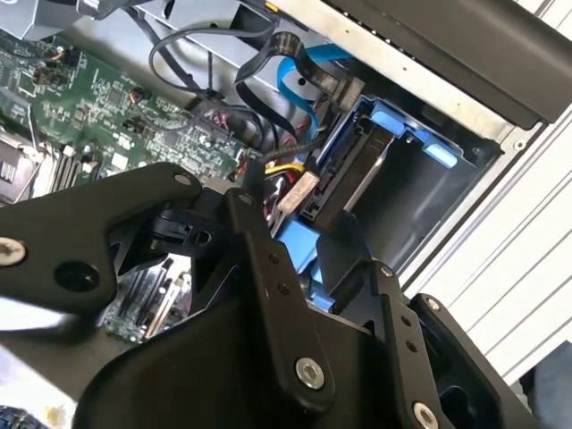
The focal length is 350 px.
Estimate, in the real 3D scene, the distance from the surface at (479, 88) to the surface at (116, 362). approx. 0.162 meters
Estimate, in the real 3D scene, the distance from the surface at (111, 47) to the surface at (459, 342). approx. 0.341 meters
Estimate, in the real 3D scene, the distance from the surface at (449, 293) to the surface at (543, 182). approx. 0.144 meters
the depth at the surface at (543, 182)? approx. 0.329 meters
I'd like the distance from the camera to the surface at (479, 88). approx. 0.148 meters
